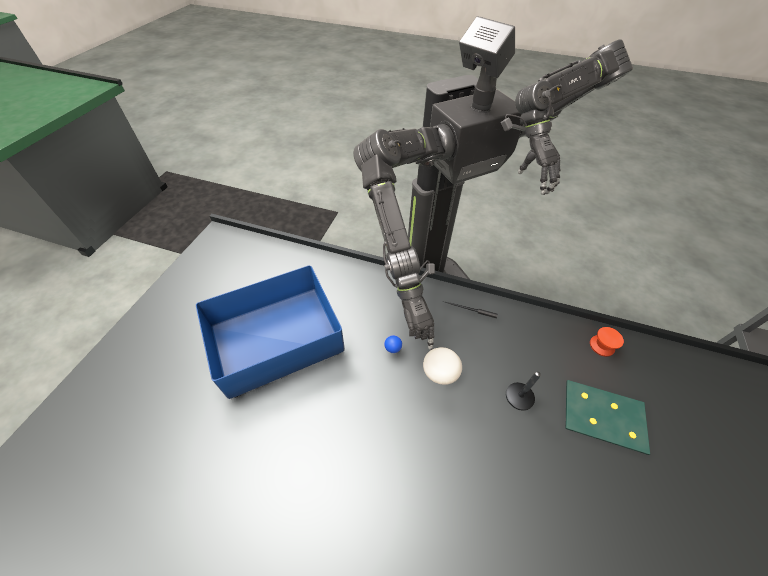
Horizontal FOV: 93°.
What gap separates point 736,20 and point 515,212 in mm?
3952

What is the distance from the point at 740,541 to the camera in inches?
31.47

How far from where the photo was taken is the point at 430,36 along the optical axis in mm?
5097

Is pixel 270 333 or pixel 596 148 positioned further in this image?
pixel 596 148

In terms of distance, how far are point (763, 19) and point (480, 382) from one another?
19.085 ft

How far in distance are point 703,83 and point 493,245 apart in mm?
4045

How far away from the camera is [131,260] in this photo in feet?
7.99

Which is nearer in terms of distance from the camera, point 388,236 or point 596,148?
point 388,236

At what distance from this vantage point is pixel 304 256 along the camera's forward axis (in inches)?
51.23

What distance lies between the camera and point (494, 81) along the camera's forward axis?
111.4 cm

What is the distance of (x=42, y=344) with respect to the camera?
6.683 ft

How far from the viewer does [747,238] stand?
2667 mm

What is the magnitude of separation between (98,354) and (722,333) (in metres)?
3.03

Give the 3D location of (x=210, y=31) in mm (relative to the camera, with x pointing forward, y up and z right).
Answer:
(5081, 3570, -2415)

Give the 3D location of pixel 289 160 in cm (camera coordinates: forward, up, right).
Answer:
(318.2, 111.1, -82.4)

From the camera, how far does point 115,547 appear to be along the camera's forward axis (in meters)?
0.77

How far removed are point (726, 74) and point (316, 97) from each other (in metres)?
4.91

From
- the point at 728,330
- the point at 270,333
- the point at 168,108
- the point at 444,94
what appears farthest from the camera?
the point at 168,108

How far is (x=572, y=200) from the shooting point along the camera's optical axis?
114.40 inches

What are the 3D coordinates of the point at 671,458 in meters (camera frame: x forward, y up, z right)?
(0.903, -0.422, 0.711)

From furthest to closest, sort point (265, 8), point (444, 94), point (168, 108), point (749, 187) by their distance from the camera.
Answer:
1. point (265, 8)
2. point (168, 108)
3. point (749, 187)
4. point (444, 94)

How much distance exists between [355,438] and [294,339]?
34.3 centimetres

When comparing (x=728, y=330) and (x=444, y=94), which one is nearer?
(x=444, y=94)
